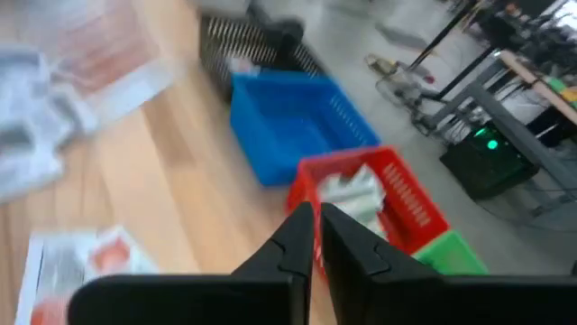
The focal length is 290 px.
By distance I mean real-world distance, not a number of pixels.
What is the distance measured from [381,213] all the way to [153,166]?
25.0 centimetres

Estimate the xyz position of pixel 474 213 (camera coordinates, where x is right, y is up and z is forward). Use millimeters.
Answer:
(1473, -397, 2301)

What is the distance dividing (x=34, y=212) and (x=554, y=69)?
3.254 m

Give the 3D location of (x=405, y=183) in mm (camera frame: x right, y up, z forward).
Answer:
(131, -23, 330)

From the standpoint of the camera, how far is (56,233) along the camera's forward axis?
0.186 meters

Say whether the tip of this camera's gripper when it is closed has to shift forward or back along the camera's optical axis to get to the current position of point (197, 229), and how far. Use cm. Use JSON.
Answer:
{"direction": "forward", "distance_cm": 12.4}

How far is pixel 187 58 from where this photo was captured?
0.358 metres

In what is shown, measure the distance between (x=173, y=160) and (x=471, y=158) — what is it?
8.816 feet

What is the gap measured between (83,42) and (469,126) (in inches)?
121.07

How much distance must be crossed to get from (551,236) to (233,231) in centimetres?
357.9

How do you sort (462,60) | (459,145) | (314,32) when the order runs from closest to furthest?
(459,145) < (314,32) < (462,60)

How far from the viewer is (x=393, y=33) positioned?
3973 mm

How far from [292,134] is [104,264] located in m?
0.232

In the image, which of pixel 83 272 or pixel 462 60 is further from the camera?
pixel 462 60

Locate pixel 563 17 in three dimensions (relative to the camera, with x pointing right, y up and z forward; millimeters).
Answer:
(2240, 1188, 2382)

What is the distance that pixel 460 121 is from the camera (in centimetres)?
287.1

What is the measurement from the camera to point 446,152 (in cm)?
256.4

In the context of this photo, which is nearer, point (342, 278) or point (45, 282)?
point (342, 278)

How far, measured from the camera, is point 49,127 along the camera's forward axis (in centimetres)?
21.8

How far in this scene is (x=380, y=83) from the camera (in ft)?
9.852

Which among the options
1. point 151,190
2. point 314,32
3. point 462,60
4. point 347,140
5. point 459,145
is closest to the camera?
point 151,190

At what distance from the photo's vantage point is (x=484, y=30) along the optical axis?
101.05 inches

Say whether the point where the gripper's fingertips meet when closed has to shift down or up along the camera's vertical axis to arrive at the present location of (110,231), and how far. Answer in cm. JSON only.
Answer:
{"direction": "down", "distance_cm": 2.9}

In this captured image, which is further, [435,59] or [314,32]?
[435,59]

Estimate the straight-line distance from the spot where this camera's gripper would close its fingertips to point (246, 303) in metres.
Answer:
0.075

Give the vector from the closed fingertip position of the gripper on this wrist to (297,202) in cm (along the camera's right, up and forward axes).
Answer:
(-0.2, -1.7, 15.9)

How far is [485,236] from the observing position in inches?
85.67
